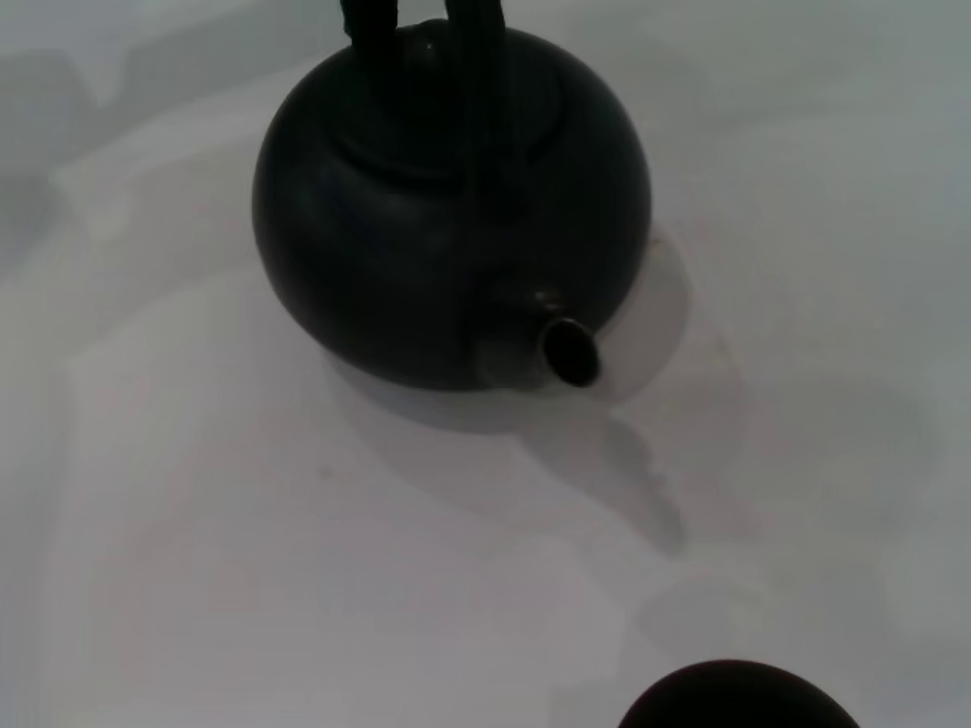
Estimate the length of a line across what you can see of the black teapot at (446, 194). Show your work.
Actual size ≈ 12.5 cm
Edges: (254, 194), (648, 194)
Apparent size = 648 - 254 = 394 px
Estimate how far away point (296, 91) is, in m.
0.300
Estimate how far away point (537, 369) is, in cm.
23.0
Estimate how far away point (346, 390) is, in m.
0.329
